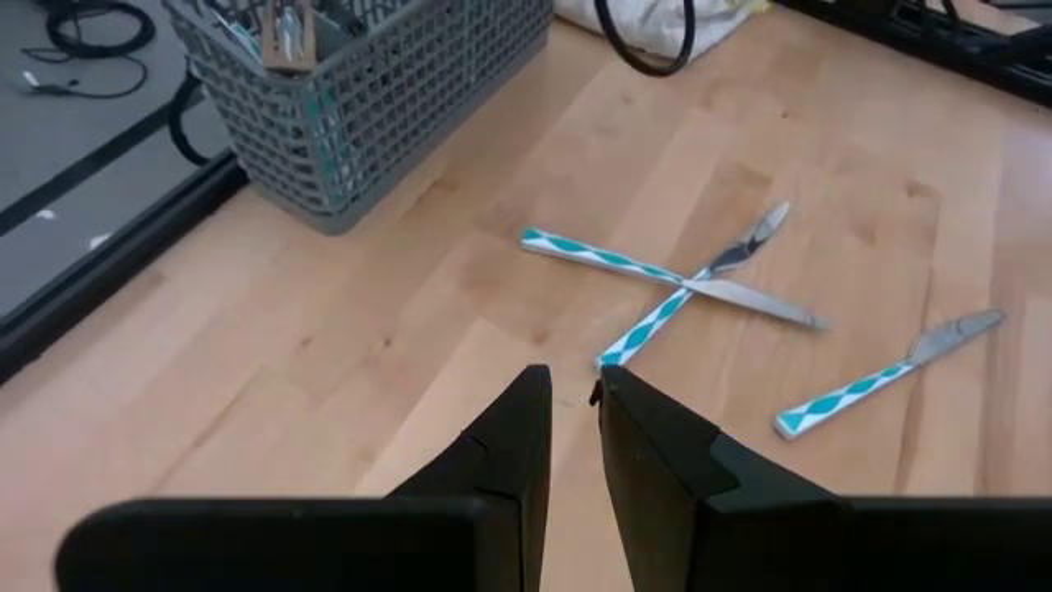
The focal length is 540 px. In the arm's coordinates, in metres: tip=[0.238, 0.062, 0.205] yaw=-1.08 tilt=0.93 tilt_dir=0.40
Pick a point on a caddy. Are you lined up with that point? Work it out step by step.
Caddy: pixel (378, 99)
Spot straight below the gripper: (504, 552)
Gap right in the picture ≈ -0.094 m
Gap up in the picture ≈ 0.252 m
Picture right, in the arm's axes = (cos(yaw), sin(yaw)) = (cos(-1.08), sin(-1.08)) = (0.471, -0.882)
Picture up, in the arm's axes = (-sin(yaw), cos(yaw)) = (0.882, 0.471)
Move = gap right × picture right + gap up × picture up = -0.094 × (0.471, -0.882) + 0.252 × (0.882, 0.471) = (0.178, 0.202) m
Goal = tip + move = (0.238, 0.062) + (0.178, 0.202) = (0.416, 0.264) m
Distance to move = √(0.178² + 0.202²) = 0.269 m
Lined up (within 0.02 m)? 0.269 ≥ 0.02, so no
